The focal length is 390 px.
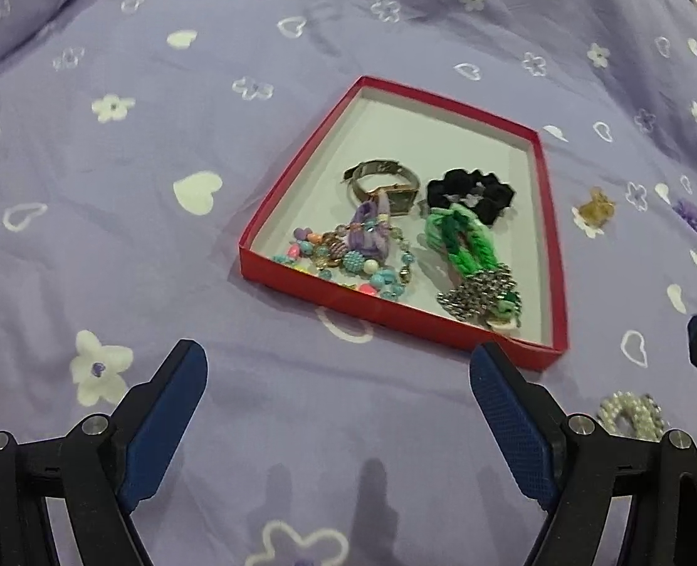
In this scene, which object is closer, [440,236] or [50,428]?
[50,428]

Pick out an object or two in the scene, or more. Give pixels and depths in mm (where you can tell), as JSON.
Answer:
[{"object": "black scrunchie", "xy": [475, 188], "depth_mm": 320}, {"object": "pearl bracelet", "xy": [630, 413]}, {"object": "watch", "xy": [381, 181]}, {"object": "silver chain", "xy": [481, 298]}, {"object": "red-rimmed white tray", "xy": [550, 240], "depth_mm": 285}, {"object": "green braided band", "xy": [462, 243]}]

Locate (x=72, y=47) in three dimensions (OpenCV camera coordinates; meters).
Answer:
(-0.346, -0.283, 0.322)

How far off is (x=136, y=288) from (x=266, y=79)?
27.2 centimetres

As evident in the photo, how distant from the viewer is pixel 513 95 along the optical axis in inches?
17.44

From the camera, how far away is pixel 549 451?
6.8 cm

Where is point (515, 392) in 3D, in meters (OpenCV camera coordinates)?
(0.041, 0.028, 0.087)

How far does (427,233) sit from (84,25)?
52.4 cm

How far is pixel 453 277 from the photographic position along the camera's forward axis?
10.61 inches

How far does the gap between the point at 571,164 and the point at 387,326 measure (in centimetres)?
34.0

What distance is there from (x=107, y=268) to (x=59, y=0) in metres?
0.496

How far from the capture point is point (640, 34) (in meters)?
0.415

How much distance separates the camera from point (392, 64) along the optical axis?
42.1 cm

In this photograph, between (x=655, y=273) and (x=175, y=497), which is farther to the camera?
(x=655, y=273)

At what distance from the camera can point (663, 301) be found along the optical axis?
1.015 ft

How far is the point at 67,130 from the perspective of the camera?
260 mm

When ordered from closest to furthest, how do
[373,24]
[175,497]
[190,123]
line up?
[175,497] < [190,123] < [373,24]

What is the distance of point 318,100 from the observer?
36.5cm
